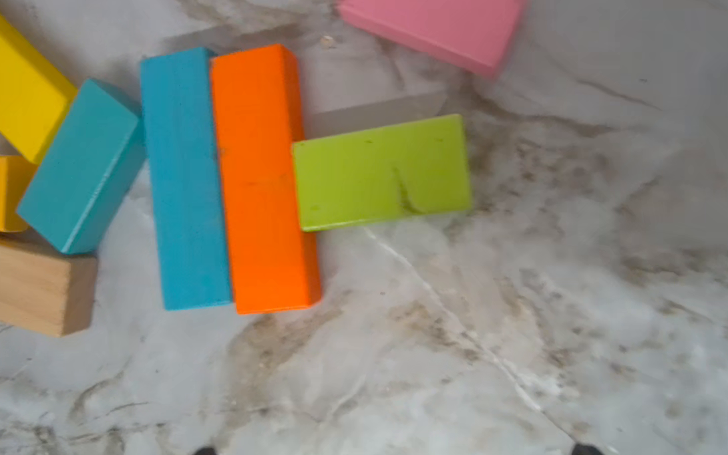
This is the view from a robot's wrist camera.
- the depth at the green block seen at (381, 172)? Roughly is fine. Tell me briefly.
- Roughly 6 in.
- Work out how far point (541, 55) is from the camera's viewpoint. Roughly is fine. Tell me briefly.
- Estimated at 6 in.
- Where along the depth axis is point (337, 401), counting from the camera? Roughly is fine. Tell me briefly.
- The camera is 7 in from point (337, 401).
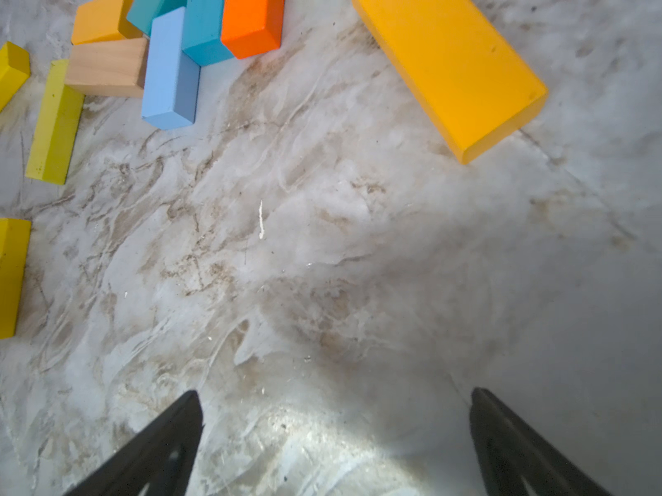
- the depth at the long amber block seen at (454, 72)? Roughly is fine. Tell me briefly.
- Roughly 4 in.
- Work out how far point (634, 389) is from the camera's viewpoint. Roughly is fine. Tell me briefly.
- Estimated at 3 in.
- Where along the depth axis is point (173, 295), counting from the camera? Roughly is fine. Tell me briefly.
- The camera is 6 in from point (173, 295).
